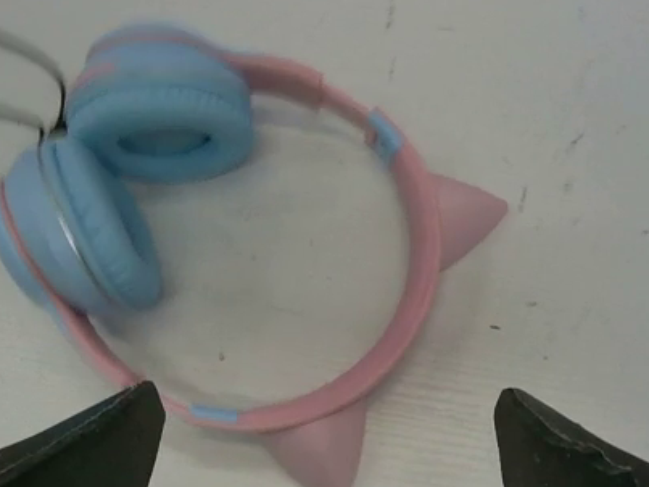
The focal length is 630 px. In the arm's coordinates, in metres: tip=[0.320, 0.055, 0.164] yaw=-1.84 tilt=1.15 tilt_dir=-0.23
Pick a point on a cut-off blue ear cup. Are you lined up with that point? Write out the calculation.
Cut-off blue ear cup: pixel (157, 107)
Spot straight below the gripper: (361, 449)
Error right in the image ≈ -0.081 m
Error up in the image ≈ 0.133 m
Image right, in the arm's axes = (cos(yaw), sin(yaw)) = (cos(-1.84), sin(-1.84)) = (-0.266, -0.964)
Image up, in the arm's axes = (-sin(yaw), cos(yaw)) = (0.964, -0.266)
Move = error right * image right + error up * image up = -0.081 * (-0.266, -0.964) + 0.133 * (0.964, -0.266) = (0.150, 0.043) m
Target = tip + move = (0.320, 0.055) + (0.150, 0.043) = (0.470, 0.098) m
Distance to move = sqrt(0.150^2 + 0.043^2) = 0.156 m
Lined up (within 0.02 m)? 0.156 >= 0.02, so no
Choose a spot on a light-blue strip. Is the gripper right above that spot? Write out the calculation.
Light-blue strip: pixel (387, 147)
Spot straight below the gripper: (361, 449)
Error right in the image ≈ 0.012 m
Error up in the image ≈ 0.143 m
Image right, in the arm's axes = (cos(yaw), sin(yaw)) = (cos(-1.84), sin(-1.84)) = (-0.266, -0.964)
Image up, in the arm's axes = (-sin(yaw), cos(yaw)) = (0.964, -0.266)
Move = error right * image right + error up * image up = 0.012 * (-0.266, -0.964) + 0.143 * (0.964, -0.266) = (0.135, -0.050) m
Target = tip + move = (0.320, 0.055) + (0.135, -0.050) = (0.455, 0.005) m
Distance to move = sqrt(0.135^2 + (-0.050)^2) = 0.144 m
Lined up (within 0.02 m)? 0.144 >= 0.02, so no
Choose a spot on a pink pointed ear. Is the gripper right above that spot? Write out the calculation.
Pink pointed ear: pixel (318, 450)
Spot straight below the gripper: (361, 449)
Error right in the image ≈ -0.020 m
Error up in the image ≈ 0.000 m
Image right, in the arm's axes = (cos(yaw), sin(yaw)) = (cos(-1.84), sin(-1.84)) = (-0.266, -0.964)
Image up, in the arm's axes = (-sin(yaw), cos(yaw)) = (0.964, -0.266)
Move = error right * image right + error up * image up = -0.020 * (-0.266, -0.964) + 0.000 * (0.964, -0.266) = (0.005, 0.019) m
Target = tip + move = (0.320, 0.055) + (0.005, 0.019) = (0.325, 0.074) m
Distance to move = sqrt(0.005^2 + 0.019^2) = 0.01965 m
Lined up (within 0.02 m)? 0.01965 < 0.02, so yes
